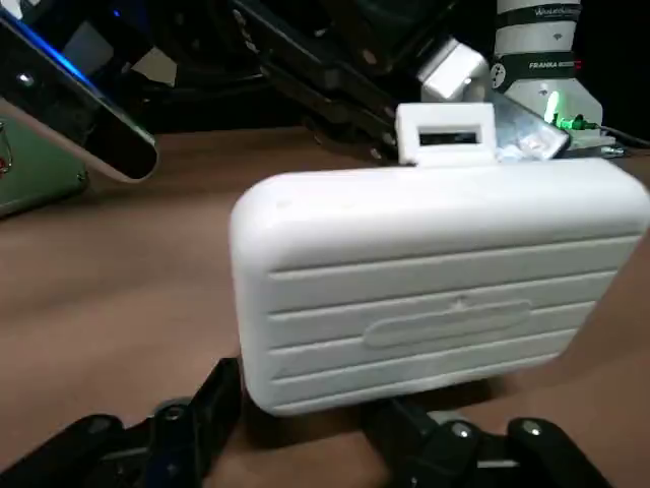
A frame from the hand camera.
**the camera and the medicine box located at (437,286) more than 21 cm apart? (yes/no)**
No.

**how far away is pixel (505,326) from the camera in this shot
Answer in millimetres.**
108

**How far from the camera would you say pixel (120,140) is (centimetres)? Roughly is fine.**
16

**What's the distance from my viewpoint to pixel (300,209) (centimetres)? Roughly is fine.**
8

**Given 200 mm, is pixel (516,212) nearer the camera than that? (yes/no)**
Yes.

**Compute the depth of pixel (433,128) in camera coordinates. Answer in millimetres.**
102

